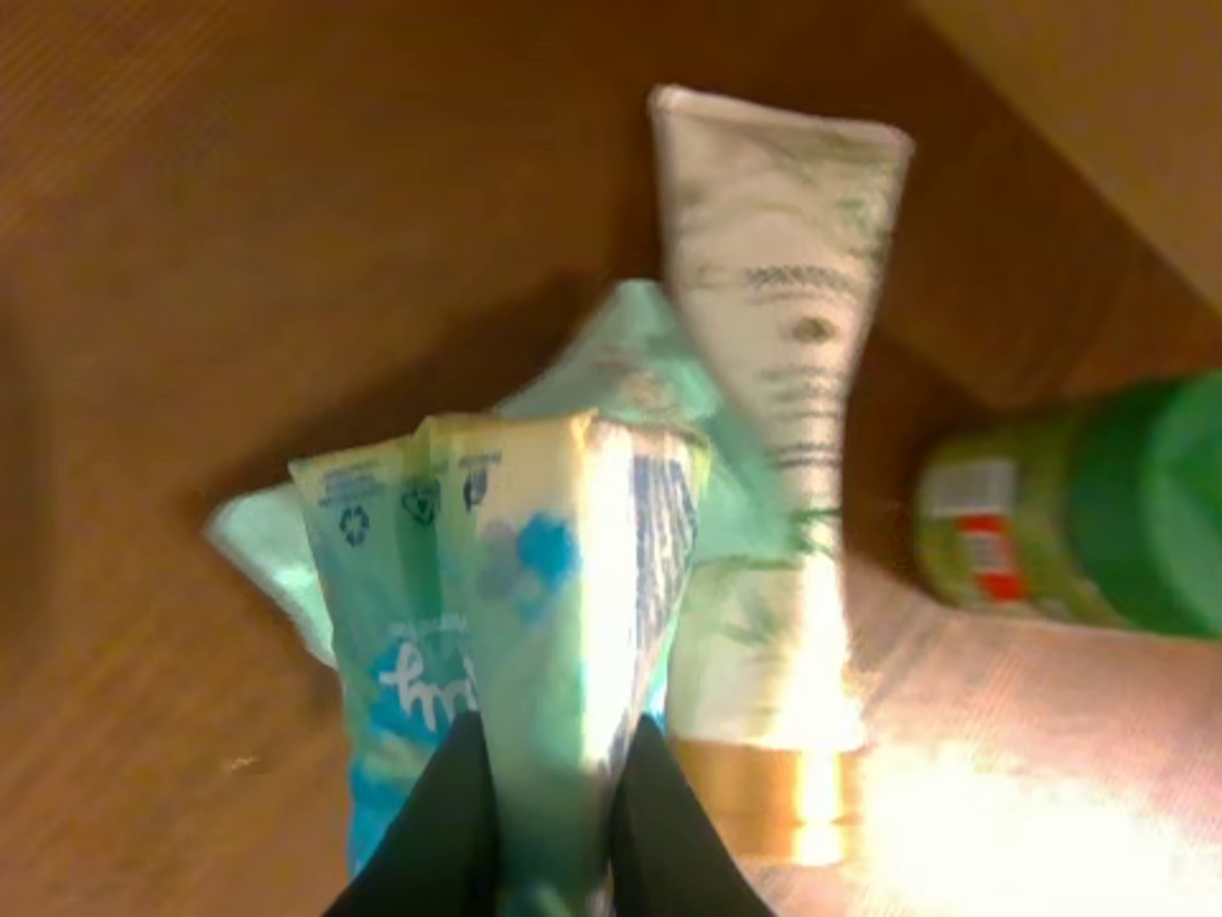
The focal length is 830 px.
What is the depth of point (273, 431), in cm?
21.8
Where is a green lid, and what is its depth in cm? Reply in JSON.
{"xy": [1210, 487], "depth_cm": 19.2}
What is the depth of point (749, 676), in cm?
20.4
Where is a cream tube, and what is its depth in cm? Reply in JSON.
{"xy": [780, 182], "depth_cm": 23.1}
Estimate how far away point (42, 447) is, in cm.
20.4
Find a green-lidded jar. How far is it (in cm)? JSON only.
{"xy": [1149, 510], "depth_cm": 18.8}
